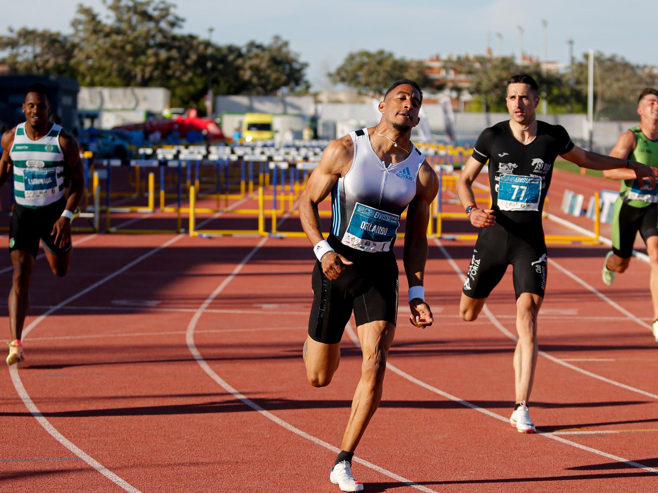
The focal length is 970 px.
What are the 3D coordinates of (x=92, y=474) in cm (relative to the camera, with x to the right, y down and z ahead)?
(-119, 115, 490)

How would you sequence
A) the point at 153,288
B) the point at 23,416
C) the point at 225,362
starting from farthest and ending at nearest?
the point at 153,288 > the point at 225,362 > the point at 23,416

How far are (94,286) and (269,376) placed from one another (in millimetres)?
5546

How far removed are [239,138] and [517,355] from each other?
4568 cm

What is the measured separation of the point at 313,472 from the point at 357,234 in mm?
1244

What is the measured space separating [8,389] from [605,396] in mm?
4176

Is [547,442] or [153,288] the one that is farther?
[153,288]

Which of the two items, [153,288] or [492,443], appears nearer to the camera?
[492,443]

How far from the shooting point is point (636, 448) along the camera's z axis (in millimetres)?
5482

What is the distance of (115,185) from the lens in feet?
113

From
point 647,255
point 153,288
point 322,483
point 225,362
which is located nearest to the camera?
point 322,483

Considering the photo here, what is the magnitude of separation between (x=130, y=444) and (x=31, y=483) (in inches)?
30.6

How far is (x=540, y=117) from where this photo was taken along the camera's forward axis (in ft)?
239

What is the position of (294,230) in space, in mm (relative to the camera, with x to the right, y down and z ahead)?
(-707, -332, 20062)

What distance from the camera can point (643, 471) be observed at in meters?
5.03

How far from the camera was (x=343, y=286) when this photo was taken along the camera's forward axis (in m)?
4.88

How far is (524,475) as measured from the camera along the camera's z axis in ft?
16.2

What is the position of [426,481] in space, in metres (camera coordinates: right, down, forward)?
(0.49, 1.18, 4.84)

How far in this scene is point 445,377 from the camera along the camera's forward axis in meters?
7.38

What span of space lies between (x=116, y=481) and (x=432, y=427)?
6.58 ft

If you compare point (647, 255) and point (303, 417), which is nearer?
point (303, 417)

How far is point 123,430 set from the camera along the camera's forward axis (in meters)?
5.75

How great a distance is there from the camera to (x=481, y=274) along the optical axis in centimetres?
639
